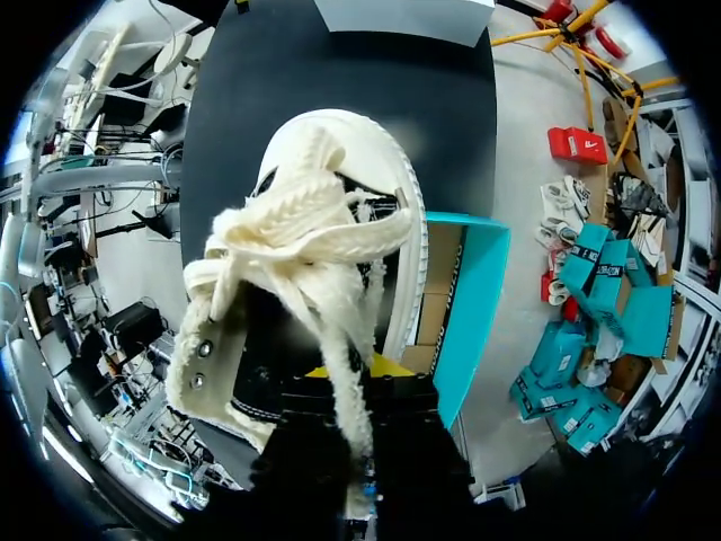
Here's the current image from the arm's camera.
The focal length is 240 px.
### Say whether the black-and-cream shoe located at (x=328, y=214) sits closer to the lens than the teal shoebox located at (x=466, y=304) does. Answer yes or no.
Yes

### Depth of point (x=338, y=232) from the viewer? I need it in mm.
80 millimeters

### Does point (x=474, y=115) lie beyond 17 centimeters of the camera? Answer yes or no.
Yes

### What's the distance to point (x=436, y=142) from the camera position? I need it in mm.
347 millimeters

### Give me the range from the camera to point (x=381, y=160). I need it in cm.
11 centimeters

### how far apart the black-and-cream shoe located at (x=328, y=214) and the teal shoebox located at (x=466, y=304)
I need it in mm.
305 millimeters

